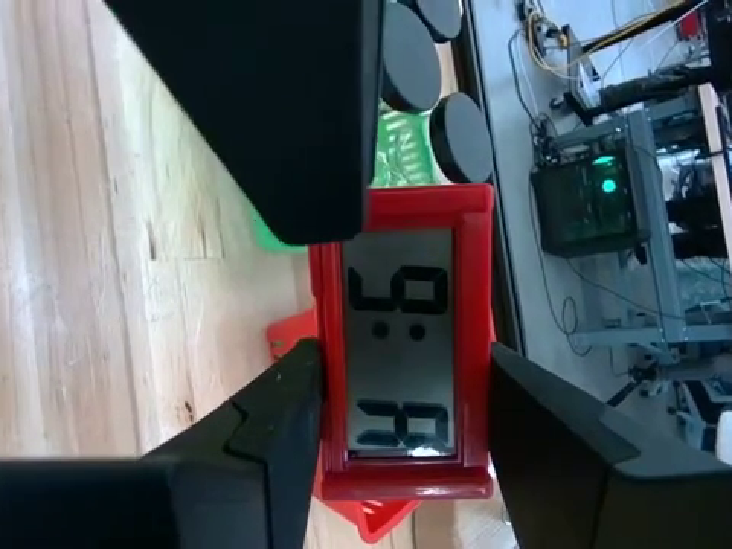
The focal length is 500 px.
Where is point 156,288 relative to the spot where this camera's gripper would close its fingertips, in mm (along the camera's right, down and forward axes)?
(-102, -13, 110)

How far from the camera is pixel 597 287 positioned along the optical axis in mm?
3254

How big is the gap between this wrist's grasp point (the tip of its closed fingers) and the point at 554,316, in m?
2.836

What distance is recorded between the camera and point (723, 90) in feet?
8.343

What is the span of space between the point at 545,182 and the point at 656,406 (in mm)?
2246

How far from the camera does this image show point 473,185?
0.296 feet

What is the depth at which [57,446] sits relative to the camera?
0.182 meters

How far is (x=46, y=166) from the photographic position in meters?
0.192

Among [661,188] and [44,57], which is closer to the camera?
[44,57]

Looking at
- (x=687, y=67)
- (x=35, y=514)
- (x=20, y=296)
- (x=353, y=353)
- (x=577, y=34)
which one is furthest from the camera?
(x=577, y=34)

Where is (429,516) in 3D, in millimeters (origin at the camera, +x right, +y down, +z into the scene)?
(40, 155, 317)

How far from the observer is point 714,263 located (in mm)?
2696

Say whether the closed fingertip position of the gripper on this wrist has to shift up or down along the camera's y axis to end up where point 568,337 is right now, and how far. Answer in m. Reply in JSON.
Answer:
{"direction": "down", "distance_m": 0.343}

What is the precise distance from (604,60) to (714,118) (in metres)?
1.253

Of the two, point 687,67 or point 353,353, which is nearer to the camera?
point 353,353

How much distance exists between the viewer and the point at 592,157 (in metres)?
2.615

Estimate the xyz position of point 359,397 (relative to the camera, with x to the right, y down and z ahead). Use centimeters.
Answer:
(-0.1, 2.4, 9.8)

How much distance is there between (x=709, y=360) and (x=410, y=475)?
347.1 cm

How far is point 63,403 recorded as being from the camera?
0.608ft

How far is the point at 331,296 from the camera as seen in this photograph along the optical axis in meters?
0.093

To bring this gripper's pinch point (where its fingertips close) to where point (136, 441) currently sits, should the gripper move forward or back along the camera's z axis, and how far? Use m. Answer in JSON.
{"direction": "forward", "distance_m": 0.094}

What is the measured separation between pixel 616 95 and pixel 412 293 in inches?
140.92

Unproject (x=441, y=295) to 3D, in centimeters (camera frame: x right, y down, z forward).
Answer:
(1.4, 0.4, 9.3)

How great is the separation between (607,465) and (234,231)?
222 millimetres

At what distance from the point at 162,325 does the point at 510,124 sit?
2713 mm

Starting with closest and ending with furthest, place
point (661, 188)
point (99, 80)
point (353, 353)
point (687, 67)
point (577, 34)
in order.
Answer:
point (353, 353), point (99, 80), point (661, 188), point (687, 67), point (577, 34)

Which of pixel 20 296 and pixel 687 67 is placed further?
pixel 687 67
